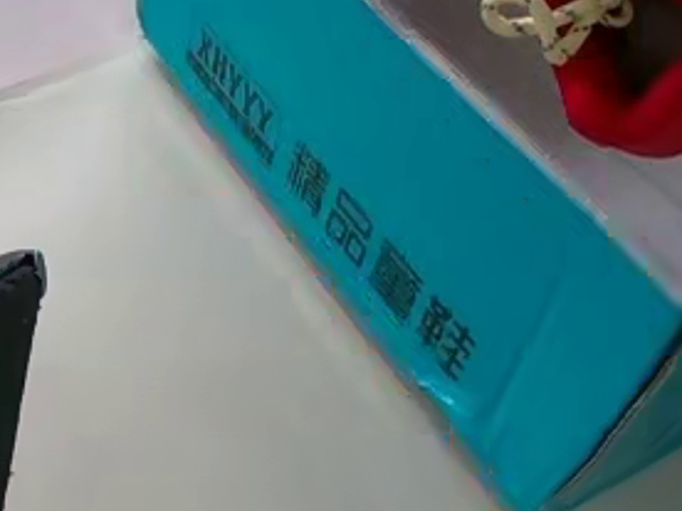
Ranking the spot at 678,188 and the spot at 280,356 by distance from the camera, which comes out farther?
The spot at 678,188 is the more distant one.
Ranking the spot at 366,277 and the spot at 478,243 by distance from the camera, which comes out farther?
The spot at 366,277 is the more distant one.
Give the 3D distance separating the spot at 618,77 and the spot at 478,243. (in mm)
~64 mm
